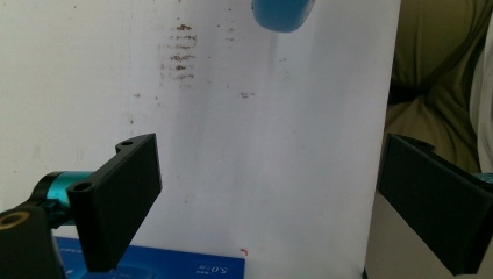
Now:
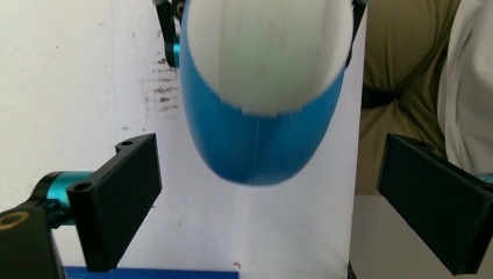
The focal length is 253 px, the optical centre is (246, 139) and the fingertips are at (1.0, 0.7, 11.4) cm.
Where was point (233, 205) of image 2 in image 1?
[243, 186]
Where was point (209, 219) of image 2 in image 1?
[218, 199]
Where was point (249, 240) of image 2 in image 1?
[258, 225]
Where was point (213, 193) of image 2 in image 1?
[223, 171]
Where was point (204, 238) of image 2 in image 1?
[210, 220]
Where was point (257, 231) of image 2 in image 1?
[267, 217]
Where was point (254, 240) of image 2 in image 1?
[263, 225]
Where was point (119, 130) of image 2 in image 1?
[131, 97]
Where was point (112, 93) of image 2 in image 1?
[127, 58]
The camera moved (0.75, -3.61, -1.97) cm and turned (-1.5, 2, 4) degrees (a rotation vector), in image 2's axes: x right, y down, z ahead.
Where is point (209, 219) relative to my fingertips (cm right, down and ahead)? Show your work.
Match in image 1: (218, 199)
Lens distortion: small
With the camera's turn undone = (218, 199) rotated by (1.5, -2, -4) degrees = (213, 194)
Disparity in y = 194 - 219 = -25 px
Pixels from centre = 194 - 139 = 55 px
Depth = (focal length · move down - pixels from centre · move ahead) / disparity = (253 · (-3.61) - 55 · (-1.97)) / (-25) = (-913.33 - (-108.35)) / (-25) = -804.98 / (-25) = 32.2 cm
Right of the camera = (x - centre x) · depth / focal length = (209 - 246) · 32.2 / 253 = -4.7 cm
Down from the camera = (y - centre y) · depth / focal length = (219 - 139) · 32.2 / 253 = 10.2 cm
Offset = (right, down, depth) - fingertips = (-4.7, 10.2, 32.2) - (1.0, 0.7, 11.4) = (-5.7, 9.5, 20.8) cm
If I closed now, would that point be between the fingertips? no
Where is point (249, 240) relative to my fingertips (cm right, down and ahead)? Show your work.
Match in image 1: (258, 225)
Lens distortion: small
With the camera's turn undone = (258, 225) rotated by (1.5, -2, -4) degrees = (255, 217)
Disparity in y = 217 - 240 = -23 px
Pixels from centre = 217 - 139 = 78 px
Depth = (focal length · move down - pixels from centre · move ahead) / disparity = (253 · (-3.61) - 78 · (-1.97)) / (-23) = (-913.33 - (-153.66)) / (-23) = -759.67 / (-23) = 33.0 cm
Right of the camera = (x - centre x) · depth / focal length = (249 - 246) · 33.0 / 253 = 0.4 cm
Down from the camera = (y - centre y) · depth / focal length = (240 - 139) · 33.0 / 253 = 13.2 cm
Offset = (right, down, depth) - fingertips = (0.4, 13.2, 33.0) - (1.0, 0.7, 11.4) = (-0.6, 12.5, 21.6) cm
If I closed now, would that point be between the fingertips? no
